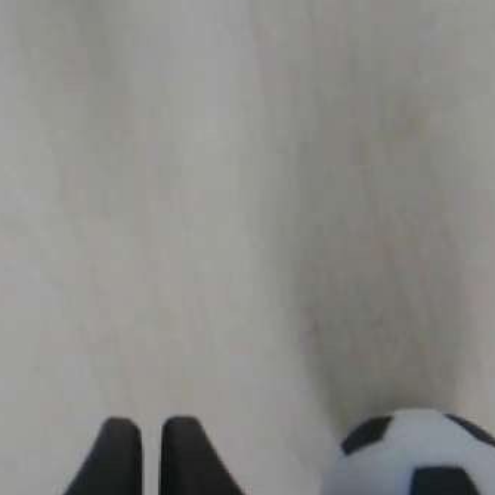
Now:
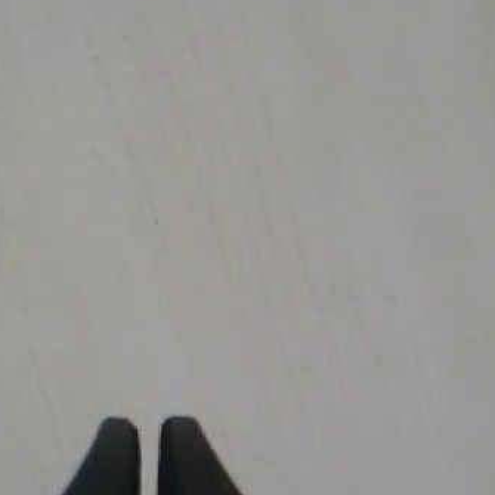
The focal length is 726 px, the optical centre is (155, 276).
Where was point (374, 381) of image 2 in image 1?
out of view
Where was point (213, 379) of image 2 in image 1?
out of view
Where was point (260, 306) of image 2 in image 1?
out of view
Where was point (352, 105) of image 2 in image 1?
out of view
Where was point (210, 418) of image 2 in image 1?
out of view
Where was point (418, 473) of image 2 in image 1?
out of view
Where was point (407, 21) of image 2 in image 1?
out of view
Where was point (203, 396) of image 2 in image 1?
out of view
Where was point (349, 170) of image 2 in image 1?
out of view
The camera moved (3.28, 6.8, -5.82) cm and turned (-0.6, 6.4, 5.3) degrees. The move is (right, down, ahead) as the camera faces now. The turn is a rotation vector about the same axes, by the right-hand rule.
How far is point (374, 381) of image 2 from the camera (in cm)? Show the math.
In image 1: out of view, so can't triangulate
Depth by eye ~ 21.8 cm
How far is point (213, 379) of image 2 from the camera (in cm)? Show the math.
In image 1: out of view, so can't triangulate
Depth by eye ~ 21.7 cm
